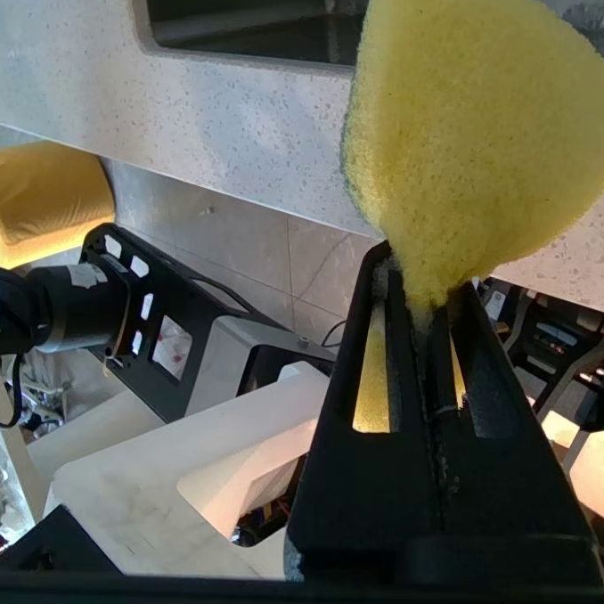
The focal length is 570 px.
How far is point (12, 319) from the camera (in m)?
0.50
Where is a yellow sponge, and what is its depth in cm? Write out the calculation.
Position in the image: (28, 191)
Edge pixels: (15, 146), (48, 255)
Span in the image = sqrt((48 - 15)^2 + (255 - 146)^2) = 114 px
True span: about 39.4 cm
Depth = focal length * true span / span in the image = 570 * 39.4 / 114 = 197.0 cm
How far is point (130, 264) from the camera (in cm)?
60.2
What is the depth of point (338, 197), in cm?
36.7
